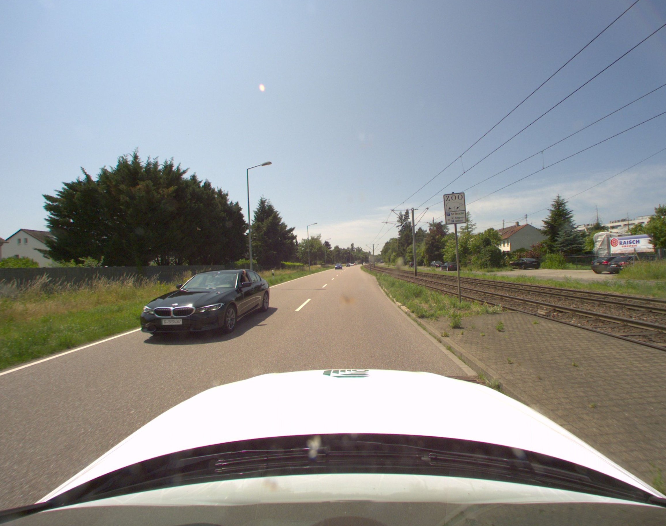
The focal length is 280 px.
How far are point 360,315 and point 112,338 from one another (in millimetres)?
6141

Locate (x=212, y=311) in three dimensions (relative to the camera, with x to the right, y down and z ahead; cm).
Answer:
(-290, 117, 690)

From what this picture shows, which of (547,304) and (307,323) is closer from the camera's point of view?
(307,323)

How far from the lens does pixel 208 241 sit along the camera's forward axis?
2749 centimetres

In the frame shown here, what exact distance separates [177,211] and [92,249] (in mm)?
6703

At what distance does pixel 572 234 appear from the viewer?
1337 inches

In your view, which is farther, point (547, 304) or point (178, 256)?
point (178, 256)

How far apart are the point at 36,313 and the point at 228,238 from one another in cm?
2419

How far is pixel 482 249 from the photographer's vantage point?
38046mm

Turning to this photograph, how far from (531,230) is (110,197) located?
80.9 metres

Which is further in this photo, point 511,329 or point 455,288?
point 455,288

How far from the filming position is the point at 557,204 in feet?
120

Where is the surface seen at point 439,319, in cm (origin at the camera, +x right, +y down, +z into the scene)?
(264, 139, 684)

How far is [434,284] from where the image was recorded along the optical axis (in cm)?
1925

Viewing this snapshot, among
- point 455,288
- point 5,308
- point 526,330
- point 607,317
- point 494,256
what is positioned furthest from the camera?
point 494,256

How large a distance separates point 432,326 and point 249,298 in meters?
4.85

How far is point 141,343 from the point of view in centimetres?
600

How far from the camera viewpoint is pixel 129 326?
24.6ft

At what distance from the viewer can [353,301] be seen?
1137 cm

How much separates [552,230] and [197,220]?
144 feet

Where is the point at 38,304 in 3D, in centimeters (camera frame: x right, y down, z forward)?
(-1002, 139, 992)

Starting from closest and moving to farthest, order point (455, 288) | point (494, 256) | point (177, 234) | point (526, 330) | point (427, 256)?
1. point (526, 330)
2. point (455, 288)
3. point (177, 234)
4. point (494, 256)
5. point (427, 256)

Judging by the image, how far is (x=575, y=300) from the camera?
10.1 meters
